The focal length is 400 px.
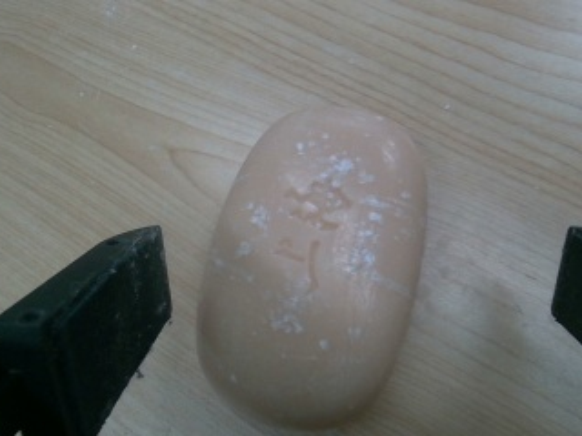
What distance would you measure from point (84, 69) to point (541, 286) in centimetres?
19.2

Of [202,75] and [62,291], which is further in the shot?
[202,75]

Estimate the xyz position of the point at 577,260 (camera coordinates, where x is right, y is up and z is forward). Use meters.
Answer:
(0.060, -0.009, 0.078)

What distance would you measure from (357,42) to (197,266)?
0.341ft

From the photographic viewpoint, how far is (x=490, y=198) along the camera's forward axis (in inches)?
4.77

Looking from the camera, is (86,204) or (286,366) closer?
(286,366)

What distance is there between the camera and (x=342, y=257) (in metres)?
0.097

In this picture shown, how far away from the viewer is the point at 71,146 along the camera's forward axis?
0.529 feet

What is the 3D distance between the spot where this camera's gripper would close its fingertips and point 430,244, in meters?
0.026

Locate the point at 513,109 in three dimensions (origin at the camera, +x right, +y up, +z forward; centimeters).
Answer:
(7.8, 3.8, 13.0)

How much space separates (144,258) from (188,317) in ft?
0.161

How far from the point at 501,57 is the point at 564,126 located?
0.035 meters

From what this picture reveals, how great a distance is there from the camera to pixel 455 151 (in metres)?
0.129

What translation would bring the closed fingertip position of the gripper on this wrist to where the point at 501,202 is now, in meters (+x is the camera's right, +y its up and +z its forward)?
(0.047, 0.011, 0.009)

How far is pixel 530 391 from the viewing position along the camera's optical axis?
101 mm

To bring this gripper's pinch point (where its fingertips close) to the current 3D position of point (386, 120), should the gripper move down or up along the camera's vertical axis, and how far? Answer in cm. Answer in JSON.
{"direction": "up", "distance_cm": 3.5}

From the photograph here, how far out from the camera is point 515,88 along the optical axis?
13.3cm

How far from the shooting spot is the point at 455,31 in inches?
5.77

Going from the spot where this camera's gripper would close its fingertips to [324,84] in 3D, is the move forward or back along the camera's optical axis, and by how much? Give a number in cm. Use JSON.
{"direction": "forward", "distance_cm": 3.8}

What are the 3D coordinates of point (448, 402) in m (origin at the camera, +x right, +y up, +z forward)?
(0.043, -0.051, 0.104)

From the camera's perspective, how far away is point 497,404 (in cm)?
10.1

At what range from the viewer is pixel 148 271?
86mm

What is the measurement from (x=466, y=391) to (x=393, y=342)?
3.0 cm

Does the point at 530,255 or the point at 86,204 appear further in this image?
the point at 86,204

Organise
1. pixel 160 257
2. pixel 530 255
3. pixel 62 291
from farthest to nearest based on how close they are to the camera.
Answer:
pixel 530 255 → pixel 160 257 → pixel 62 291

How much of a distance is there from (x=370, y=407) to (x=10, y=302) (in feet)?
0.406

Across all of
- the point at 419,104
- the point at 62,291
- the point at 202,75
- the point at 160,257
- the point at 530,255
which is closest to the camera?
the point at 62,291
